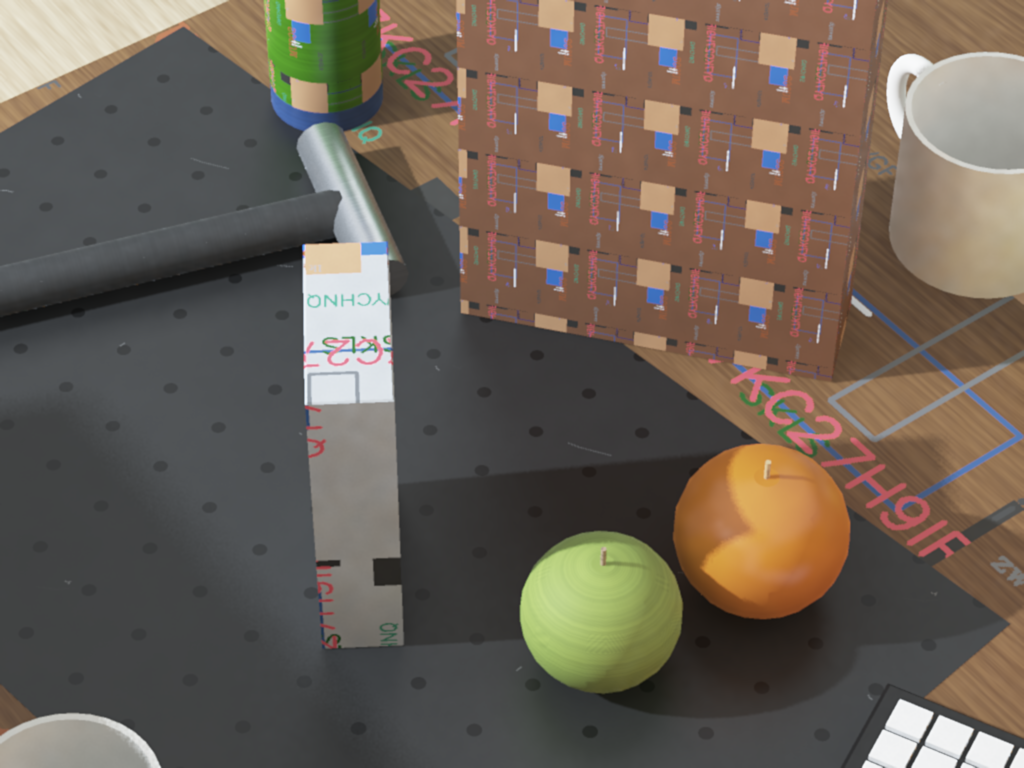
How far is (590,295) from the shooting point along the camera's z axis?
1480mm

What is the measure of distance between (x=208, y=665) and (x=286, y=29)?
0.375 metres

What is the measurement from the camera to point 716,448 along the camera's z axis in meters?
1.451

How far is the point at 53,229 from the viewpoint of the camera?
1556mm

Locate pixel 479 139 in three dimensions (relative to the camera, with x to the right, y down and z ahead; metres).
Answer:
(-0.016, -0.117, 1.424)

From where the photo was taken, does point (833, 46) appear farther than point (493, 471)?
No

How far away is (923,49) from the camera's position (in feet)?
5.437

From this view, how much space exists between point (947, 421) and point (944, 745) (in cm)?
21.2

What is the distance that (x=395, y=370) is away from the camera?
4.876 ft

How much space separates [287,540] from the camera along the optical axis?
1.410 meters

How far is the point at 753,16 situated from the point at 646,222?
144 mm

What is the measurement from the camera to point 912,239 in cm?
152.1

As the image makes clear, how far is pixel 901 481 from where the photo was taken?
4.714ft

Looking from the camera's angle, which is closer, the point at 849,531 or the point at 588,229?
the point at 849,531

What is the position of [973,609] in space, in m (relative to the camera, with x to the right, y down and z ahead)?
(0.214, 0.105, 1.382)

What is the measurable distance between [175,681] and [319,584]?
0.274 ft

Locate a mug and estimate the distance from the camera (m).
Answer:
(947, 196), 1.482 m

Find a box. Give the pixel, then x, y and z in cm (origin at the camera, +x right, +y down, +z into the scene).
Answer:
[352, 443], at (-6.8, 2.5, 126.4)

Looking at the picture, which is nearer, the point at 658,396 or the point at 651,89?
the point at 651,89
